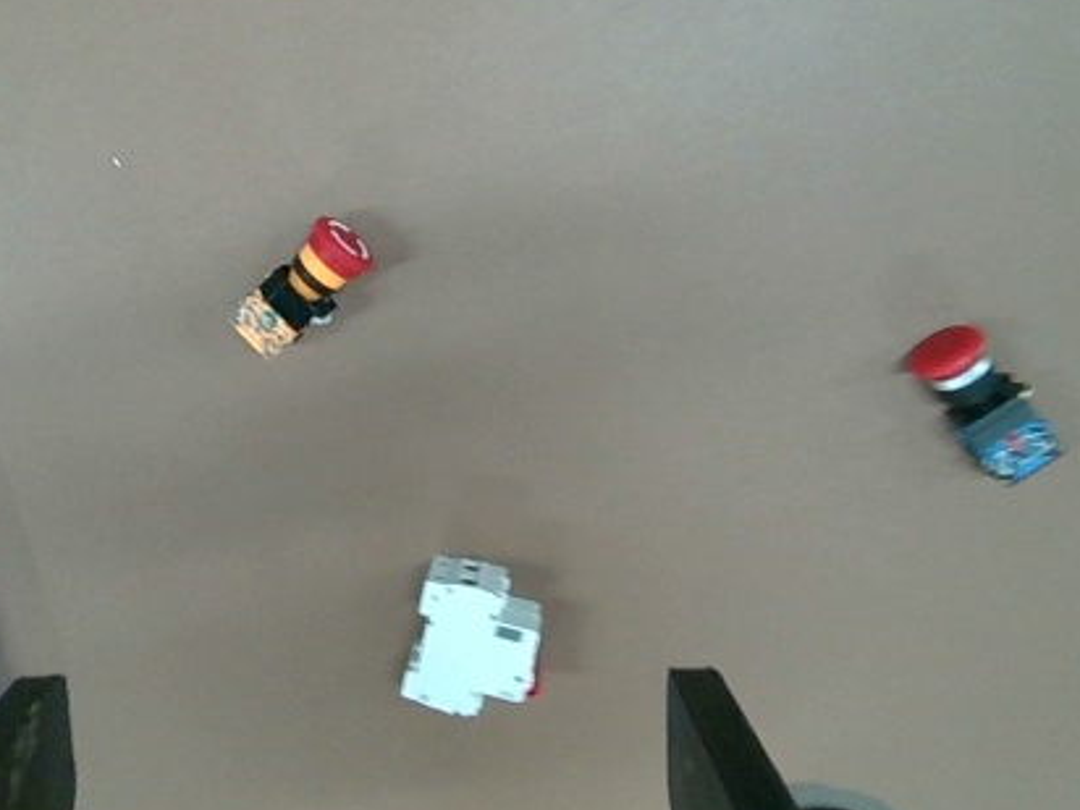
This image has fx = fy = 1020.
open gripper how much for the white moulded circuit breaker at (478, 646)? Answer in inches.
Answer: Roughly 2.4 inches
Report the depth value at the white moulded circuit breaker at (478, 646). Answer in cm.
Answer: Roughly 55.2 centimetres
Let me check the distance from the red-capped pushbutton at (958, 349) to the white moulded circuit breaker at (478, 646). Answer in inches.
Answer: Roughly 11.4 inches
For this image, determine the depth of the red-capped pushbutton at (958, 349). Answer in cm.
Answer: Roughly 49.4 centimetres
